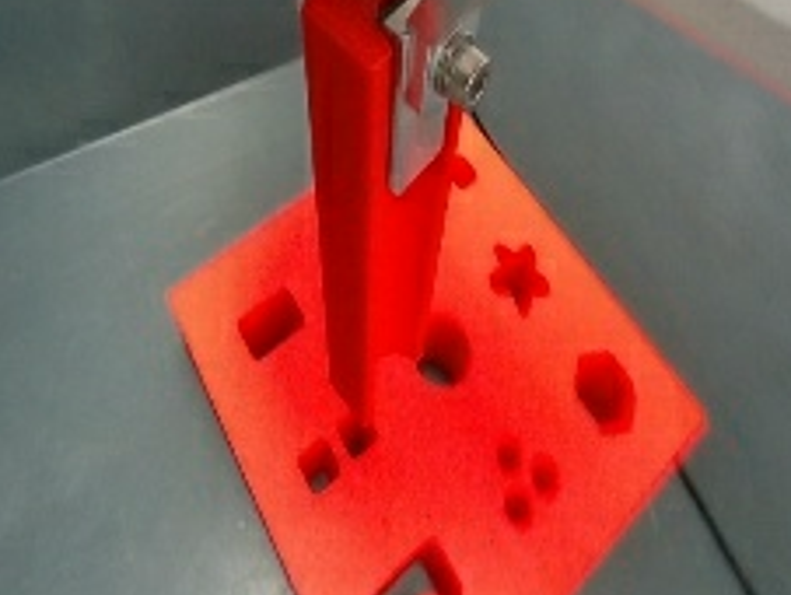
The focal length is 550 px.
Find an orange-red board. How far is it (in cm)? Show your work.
Pixel: (537, 421)
Opposite edges: (272, 531), (602, 283)
Span in the image = sqrt((602 - 272)^2 + (531 - 283)^2) = 413 px
Actual span ≈ 22.9 cm
Distance = focal length * actual span / span in the image = 550 * 22.9 / 413 = 30.5 cm
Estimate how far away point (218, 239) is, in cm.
40.8
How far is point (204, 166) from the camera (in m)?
0.437
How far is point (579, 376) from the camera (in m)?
0.336
